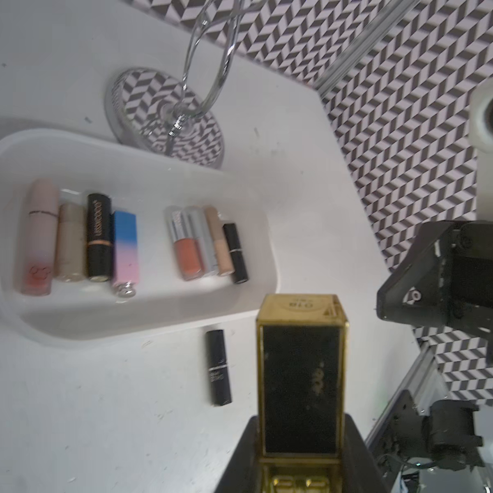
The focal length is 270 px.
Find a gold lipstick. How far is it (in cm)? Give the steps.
Pixel: (302, 376)
Edge pixels: (258, 393), (344, 394)
Apparent size = sqrt((344 - 258)^2 + (394 - 393)^2) = 86 px
Real size ≈ 2.4 cm
Distance = focal length * real size / apparent size = 270 * 2.4 / 86 = 7.5 cm
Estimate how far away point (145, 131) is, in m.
0.34
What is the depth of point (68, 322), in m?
0.24
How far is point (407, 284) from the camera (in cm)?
16.0
